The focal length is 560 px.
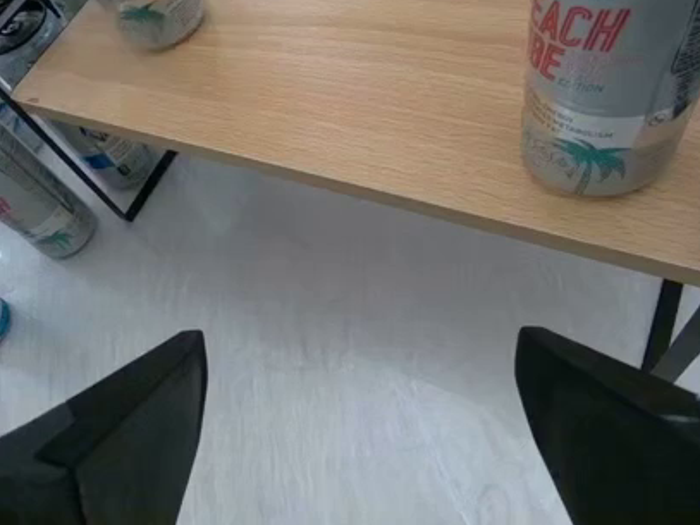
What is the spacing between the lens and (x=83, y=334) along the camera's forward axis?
423 millimetres

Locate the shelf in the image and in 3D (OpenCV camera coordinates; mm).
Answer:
[331, 90], at (-10, -88, 287)

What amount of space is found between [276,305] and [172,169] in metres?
0.18

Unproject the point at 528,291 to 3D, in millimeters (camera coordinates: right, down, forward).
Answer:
(117, 19, 374)

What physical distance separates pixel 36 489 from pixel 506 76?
26.4 cm

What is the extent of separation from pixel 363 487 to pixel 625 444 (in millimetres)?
279

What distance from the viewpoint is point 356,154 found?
0.864 ft

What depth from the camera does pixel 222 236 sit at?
446 mm

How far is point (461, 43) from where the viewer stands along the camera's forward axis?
284 millimetres

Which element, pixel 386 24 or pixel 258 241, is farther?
pixel 258 241

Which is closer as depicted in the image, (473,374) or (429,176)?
(429,176)

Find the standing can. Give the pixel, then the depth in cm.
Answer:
(620, 64), 16.9 cm

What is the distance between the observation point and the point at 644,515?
7.5 cm

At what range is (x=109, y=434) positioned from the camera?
0.208 ft

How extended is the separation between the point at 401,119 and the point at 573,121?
92mm

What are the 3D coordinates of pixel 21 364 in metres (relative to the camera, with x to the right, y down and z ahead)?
(-0.261, 0.081, 0.420)

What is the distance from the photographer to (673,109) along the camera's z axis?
0.613ft

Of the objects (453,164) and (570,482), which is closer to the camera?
(570,482)

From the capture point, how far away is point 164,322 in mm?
415
